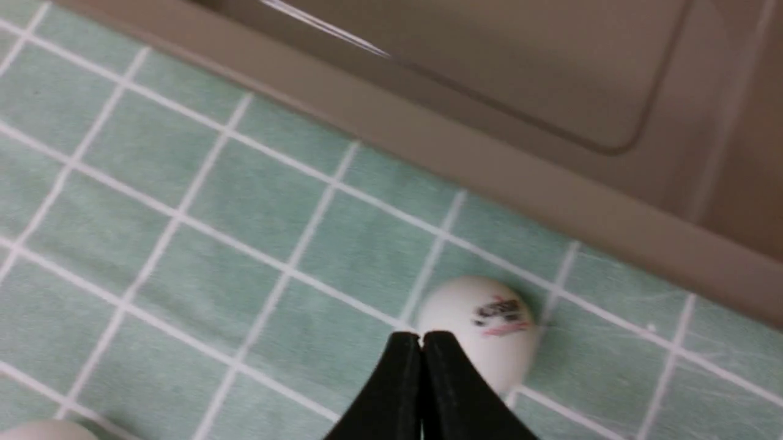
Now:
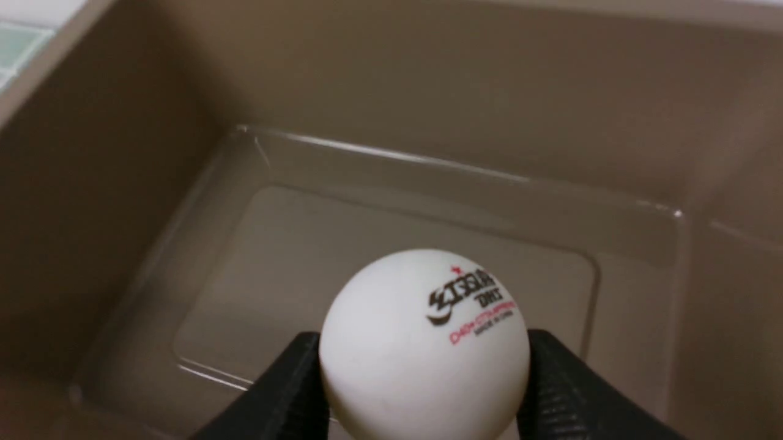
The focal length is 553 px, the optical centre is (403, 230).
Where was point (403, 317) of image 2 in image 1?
moved
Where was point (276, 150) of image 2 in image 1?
out of view
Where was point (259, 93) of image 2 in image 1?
out of view
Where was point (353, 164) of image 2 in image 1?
out of view
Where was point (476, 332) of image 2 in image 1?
moved
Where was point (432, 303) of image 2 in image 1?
moved
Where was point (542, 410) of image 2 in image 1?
on the gripper
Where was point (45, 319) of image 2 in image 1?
out of view
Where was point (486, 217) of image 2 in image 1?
out of view
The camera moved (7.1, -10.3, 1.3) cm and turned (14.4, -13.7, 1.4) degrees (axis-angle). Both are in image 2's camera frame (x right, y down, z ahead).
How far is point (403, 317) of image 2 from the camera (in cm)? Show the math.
Match in image 1: it moved, so can't triangulate
Depth by eye ≈ 9.4 cm
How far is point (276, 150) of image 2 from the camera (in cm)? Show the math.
Match in image 1: out of view, so can't triangulate
Depth by eye ≈ 31.6 cm
